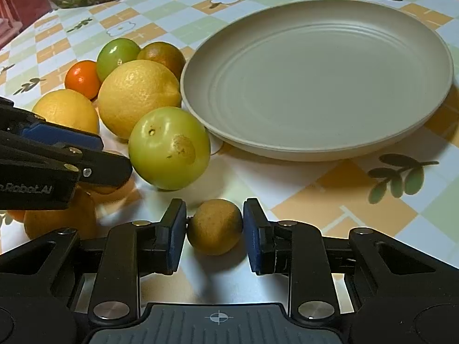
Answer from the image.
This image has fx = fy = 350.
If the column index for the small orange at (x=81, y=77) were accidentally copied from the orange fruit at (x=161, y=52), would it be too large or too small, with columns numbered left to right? too large
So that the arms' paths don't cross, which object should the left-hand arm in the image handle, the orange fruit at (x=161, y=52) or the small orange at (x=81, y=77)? the small orange
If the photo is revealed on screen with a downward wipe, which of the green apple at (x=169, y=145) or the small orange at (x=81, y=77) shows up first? the small orange
